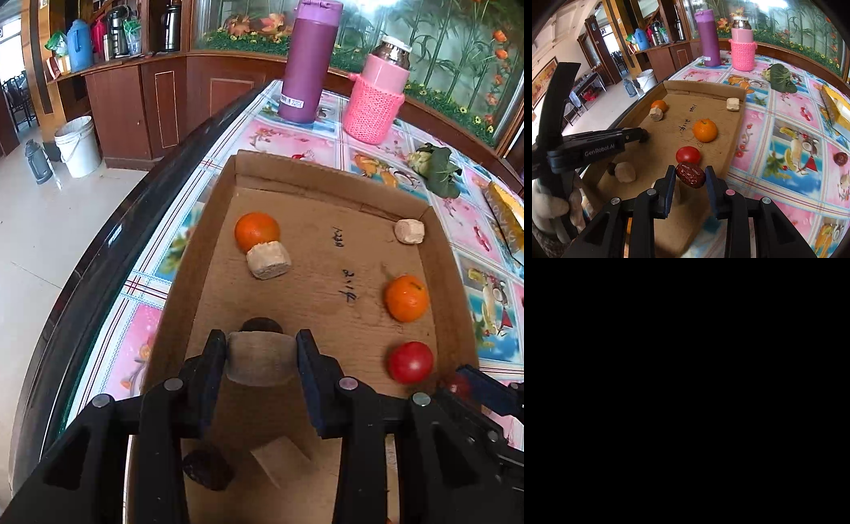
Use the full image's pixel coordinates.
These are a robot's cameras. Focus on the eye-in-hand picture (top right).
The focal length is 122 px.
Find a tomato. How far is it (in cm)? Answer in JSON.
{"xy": [688, 155], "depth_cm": 15.2}
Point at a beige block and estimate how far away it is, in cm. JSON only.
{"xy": [656, 114], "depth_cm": 22.4}
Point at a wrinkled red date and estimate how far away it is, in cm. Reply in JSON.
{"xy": [690, 177], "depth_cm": 11.2}
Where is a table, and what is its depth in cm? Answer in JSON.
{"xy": [780, 111], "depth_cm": 20.0}
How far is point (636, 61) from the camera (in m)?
1.608
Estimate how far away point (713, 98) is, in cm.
25.2
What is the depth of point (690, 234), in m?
0.112
